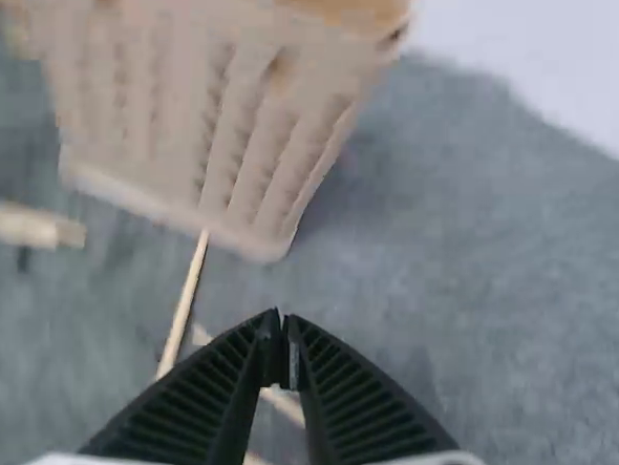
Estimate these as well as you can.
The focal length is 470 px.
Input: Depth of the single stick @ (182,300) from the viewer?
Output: 25.1 cm
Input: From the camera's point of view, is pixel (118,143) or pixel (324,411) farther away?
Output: pixel (118,143)
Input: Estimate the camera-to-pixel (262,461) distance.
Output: 23.1 cm
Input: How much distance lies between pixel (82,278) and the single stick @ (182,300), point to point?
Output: 5.0 cm
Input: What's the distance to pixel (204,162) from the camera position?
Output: 24.1 cm
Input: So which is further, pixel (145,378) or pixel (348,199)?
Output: pixel (348,199)
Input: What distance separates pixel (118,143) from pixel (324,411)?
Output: 20.3 cm
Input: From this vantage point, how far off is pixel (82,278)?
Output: 24.2 cm
